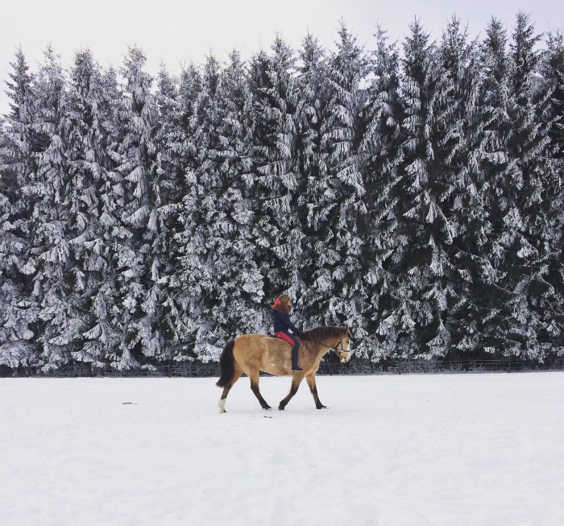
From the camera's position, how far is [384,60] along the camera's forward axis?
28.0m

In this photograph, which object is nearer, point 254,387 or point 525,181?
point 254,387

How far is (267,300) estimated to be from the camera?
2650 centimetres

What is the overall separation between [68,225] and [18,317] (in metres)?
6.04

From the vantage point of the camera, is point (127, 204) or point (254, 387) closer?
point (254, 387)

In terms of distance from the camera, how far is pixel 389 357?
24625 millimetres

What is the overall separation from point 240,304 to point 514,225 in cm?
1521

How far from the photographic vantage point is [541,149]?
2541 centimetres

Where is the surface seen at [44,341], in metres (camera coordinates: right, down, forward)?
(-13.47, 4.44, 26.44)

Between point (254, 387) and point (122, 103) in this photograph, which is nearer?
point (254, 387)

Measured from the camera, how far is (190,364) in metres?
26.1

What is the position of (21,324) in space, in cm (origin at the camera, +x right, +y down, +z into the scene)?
(-1523, 358, 2722)

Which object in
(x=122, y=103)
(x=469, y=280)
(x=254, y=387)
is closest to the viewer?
(x=254, y=387)

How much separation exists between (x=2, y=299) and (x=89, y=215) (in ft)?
23.7

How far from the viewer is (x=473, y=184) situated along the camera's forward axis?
24828 millimetres

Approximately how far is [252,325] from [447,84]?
17364 millimetres

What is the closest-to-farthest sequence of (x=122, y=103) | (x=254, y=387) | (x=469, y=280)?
(x=254, y=387) → (x=469, y=280) → (x=122, y=103)

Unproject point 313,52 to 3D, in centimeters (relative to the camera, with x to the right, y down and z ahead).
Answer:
(191, -1294, 2867)

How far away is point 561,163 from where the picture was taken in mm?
25312

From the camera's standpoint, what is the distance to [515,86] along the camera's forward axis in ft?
90.8

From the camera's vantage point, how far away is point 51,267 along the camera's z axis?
27562mm

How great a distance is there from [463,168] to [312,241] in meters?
9.03

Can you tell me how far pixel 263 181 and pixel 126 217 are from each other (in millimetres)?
8372
